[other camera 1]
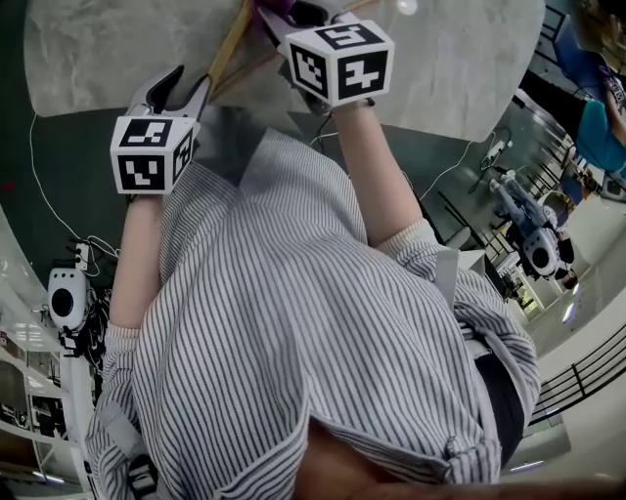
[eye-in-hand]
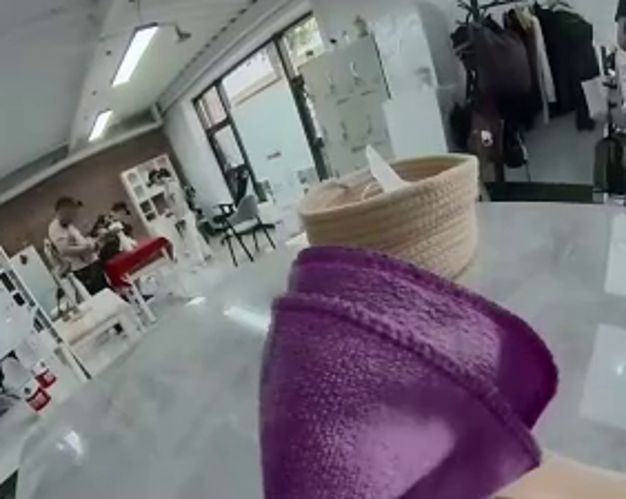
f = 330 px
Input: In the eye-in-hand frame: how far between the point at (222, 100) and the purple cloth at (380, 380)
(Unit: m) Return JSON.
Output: {"value_m": 6.04}
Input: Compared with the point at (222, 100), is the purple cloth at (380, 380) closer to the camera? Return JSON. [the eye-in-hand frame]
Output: {"value": true}
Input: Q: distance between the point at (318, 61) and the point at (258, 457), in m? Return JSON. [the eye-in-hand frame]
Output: {"value_m": 3.66}
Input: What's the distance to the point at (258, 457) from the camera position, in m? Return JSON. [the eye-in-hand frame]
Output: {"value_m": 0.17}
